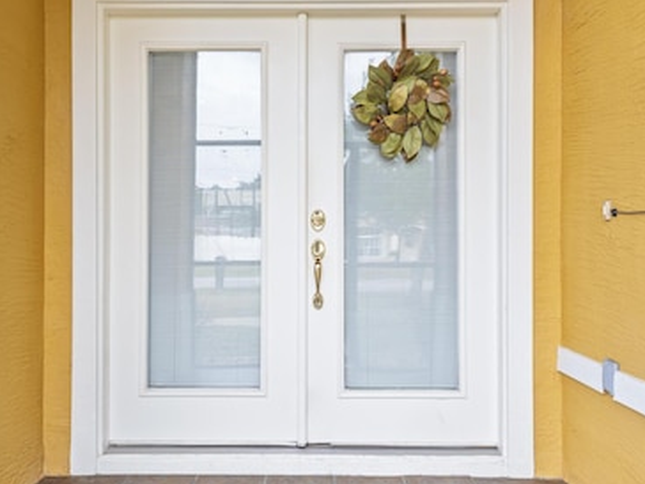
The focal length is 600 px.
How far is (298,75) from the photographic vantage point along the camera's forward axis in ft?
7.63

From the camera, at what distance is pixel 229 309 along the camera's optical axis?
93.3 inches

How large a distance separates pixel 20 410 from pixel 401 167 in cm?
165

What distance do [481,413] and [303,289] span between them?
2.74 ft

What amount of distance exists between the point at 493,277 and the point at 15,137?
1.81m

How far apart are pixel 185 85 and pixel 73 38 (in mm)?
441

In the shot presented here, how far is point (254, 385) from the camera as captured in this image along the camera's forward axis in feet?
7.78

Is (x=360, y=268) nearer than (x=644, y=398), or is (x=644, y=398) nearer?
(x=644, y=398)

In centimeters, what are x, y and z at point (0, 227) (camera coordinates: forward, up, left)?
(196, 5, 106)

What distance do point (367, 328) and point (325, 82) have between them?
98cm

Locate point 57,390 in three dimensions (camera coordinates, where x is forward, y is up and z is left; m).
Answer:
(2.26, -0.56, 1.00)

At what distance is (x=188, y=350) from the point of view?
7.79ft

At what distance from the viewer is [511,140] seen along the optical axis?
7.39ft

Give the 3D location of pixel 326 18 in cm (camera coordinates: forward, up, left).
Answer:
(233, 87, -2)

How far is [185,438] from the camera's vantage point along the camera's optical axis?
2.35 m

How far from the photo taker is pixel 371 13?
231 centimetres

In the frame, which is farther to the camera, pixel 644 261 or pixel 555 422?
pixel 555 422

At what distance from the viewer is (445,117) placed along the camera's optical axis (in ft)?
7.56

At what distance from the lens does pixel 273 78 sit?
7.66 ft

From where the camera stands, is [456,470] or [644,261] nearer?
[644,261]

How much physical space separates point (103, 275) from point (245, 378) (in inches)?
26.7
